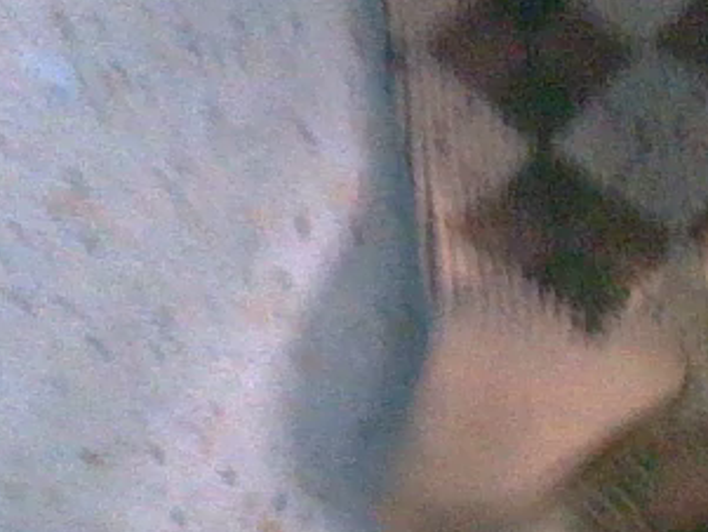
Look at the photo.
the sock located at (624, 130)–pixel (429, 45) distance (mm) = 34
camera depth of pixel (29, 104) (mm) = 139
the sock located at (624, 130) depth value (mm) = 147
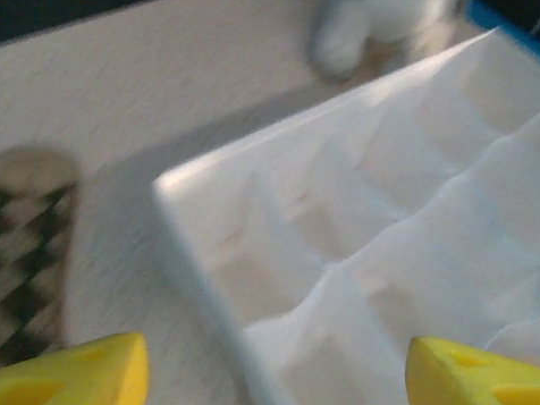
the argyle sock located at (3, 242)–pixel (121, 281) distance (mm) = 87
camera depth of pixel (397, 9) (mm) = 400
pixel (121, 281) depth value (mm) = 312
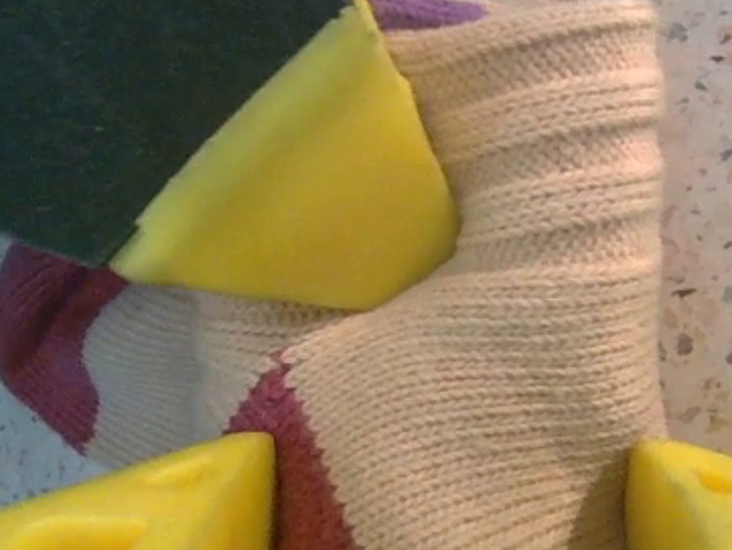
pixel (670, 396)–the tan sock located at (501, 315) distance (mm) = 38
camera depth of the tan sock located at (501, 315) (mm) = 80
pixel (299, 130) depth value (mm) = 77
